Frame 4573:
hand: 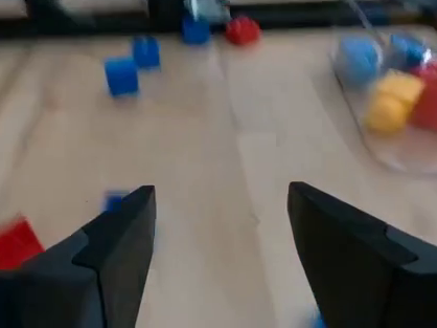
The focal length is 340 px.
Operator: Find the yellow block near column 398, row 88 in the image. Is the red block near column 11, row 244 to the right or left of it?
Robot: left
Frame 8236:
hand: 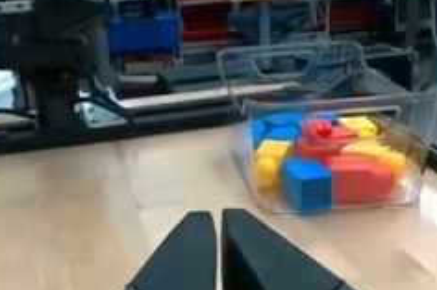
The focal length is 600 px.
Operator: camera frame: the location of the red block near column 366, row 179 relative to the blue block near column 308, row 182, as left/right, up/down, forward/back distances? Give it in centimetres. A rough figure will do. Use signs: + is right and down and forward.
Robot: 5, 0, 1
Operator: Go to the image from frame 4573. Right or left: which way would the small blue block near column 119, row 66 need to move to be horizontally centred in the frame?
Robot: right
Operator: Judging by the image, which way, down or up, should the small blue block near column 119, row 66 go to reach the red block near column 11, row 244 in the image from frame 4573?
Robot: down
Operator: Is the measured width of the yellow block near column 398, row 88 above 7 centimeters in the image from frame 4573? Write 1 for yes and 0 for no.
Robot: 0
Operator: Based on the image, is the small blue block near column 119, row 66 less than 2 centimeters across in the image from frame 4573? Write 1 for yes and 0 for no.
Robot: 0
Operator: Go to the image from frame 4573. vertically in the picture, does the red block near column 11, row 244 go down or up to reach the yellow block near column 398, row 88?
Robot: up
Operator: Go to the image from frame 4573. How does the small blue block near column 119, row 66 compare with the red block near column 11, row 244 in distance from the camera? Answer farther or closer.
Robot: farther
